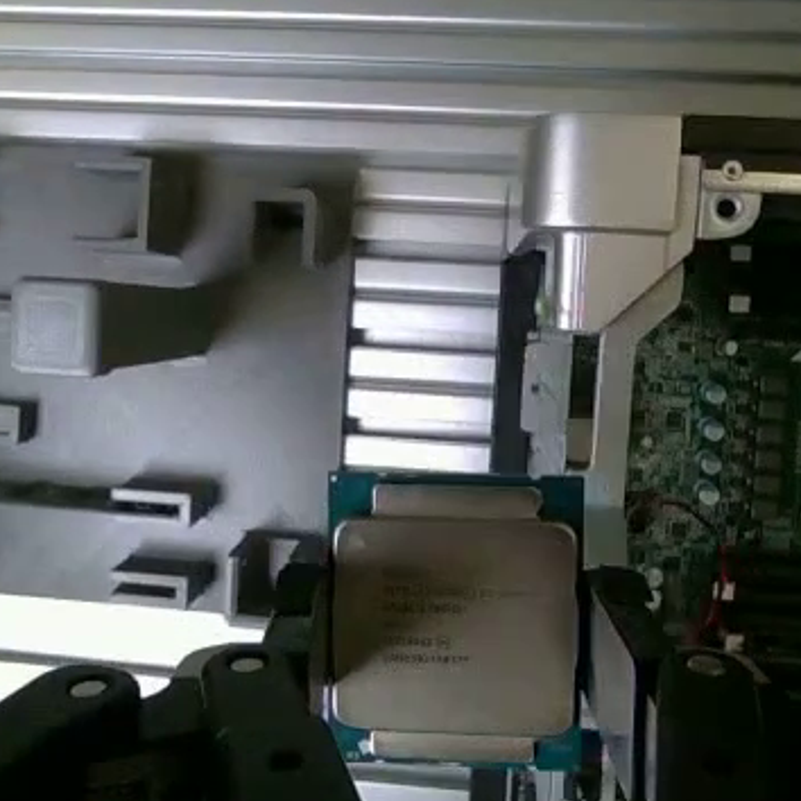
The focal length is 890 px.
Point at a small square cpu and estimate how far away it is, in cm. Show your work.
Location: (453, 575)
Edges: (452, 759), (458, 483)
Size in the image = √((458 - 452)² + (759 - 483)²) = 276 px
Physical size ≈ 4.3 cm
Depth = focal length × physical size / size in the image = 890 × 4.3 / 276 = 13.9 cm
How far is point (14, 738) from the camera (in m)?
0.087
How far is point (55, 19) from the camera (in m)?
0.406
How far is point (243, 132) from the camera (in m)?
0.398
